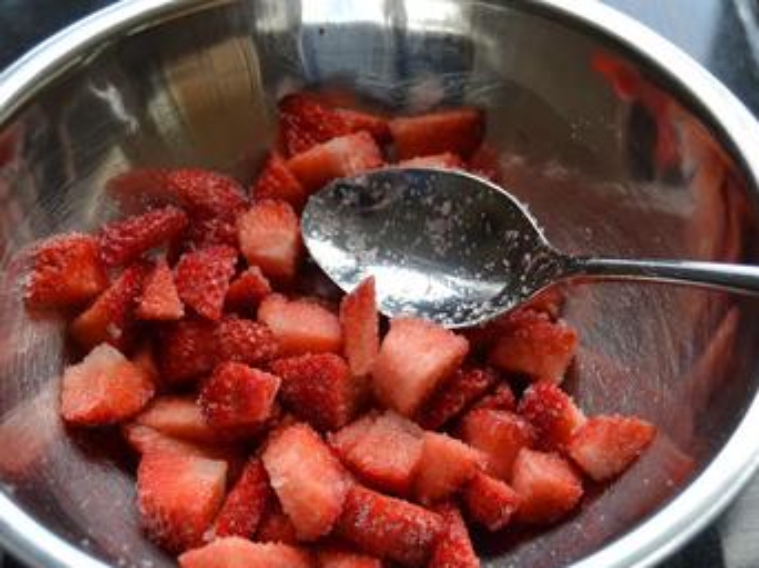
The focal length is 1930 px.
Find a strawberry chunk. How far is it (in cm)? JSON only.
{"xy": [305, 480], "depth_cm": 38.4}
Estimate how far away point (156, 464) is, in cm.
39.6
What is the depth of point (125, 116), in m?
0.46
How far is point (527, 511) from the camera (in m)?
0.40
